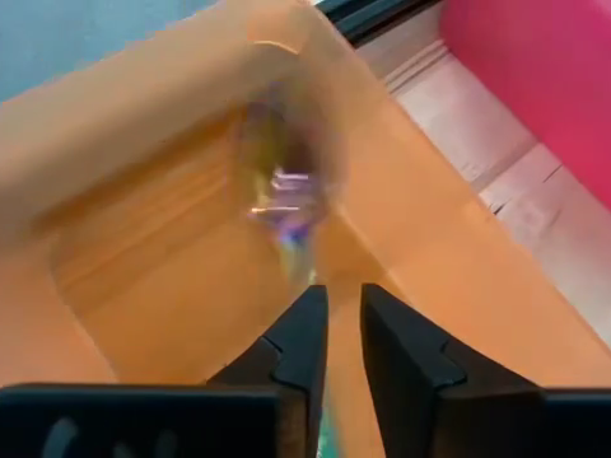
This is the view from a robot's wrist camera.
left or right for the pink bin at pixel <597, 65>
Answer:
right
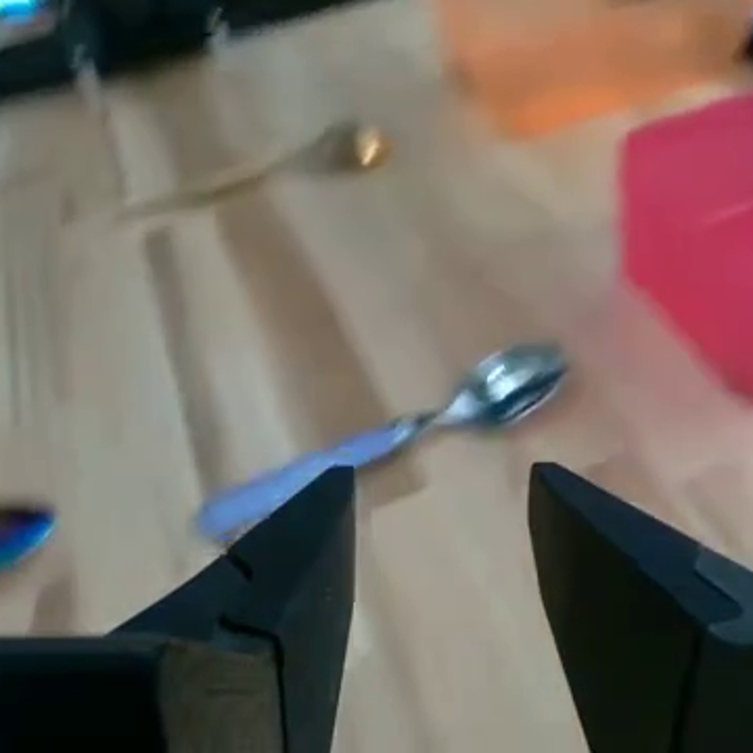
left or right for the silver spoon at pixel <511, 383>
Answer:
right
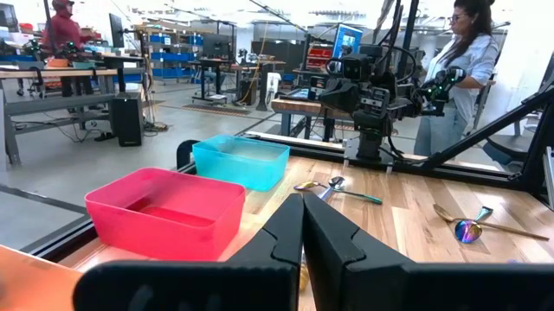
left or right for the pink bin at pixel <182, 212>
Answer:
left
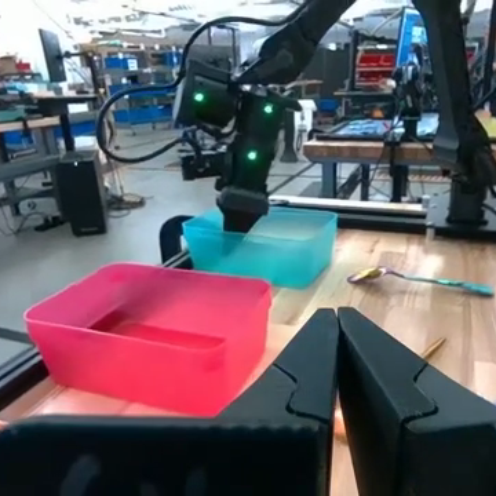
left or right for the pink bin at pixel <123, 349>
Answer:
left
